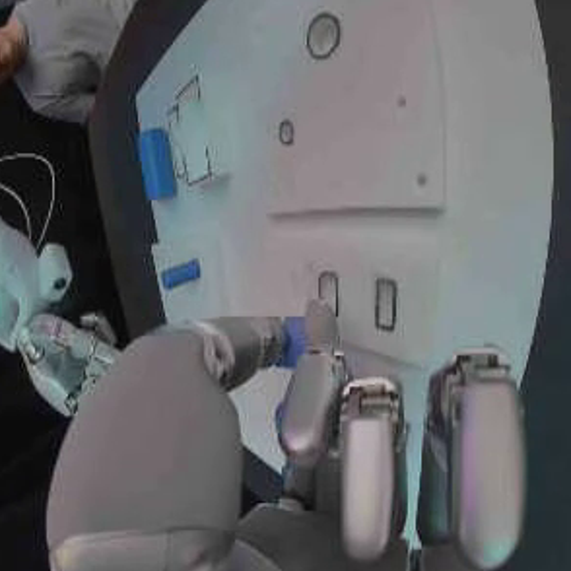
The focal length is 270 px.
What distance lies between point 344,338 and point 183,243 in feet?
0.662

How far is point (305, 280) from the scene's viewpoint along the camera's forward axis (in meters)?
0.175

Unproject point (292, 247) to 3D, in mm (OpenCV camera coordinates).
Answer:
(5, -20, 179)

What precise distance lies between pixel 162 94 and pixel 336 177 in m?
0.233

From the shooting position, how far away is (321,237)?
0.162 m

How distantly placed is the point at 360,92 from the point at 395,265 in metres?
0.073

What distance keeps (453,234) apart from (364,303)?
0.190ft

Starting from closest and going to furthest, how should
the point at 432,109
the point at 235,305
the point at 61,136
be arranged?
the point at 432,109 < the point at 235,305 < the point at 61,136

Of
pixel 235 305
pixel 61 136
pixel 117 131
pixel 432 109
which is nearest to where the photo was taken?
pixel 432 109

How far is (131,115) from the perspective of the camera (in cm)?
33.5

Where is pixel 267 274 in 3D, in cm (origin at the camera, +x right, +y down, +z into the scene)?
(-1.4, -0.7, 20.0)

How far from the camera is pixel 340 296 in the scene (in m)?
0.158

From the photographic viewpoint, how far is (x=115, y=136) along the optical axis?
0.399 meters

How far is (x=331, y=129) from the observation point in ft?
0.453

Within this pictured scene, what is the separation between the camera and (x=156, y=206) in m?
0.319

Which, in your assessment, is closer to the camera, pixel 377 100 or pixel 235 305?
pixel 377 100

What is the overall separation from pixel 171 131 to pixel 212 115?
80mm

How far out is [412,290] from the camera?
0.128 m

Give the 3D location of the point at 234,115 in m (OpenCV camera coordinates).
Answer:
(-0.037, -0.105, 0.190)

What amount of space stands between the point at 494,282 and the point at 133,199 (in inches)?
18.12

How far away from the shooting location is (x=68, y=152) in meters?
0.758

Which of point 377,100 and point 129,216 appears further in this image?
point 129,216

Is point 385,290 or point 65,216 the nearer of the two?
point 385,290
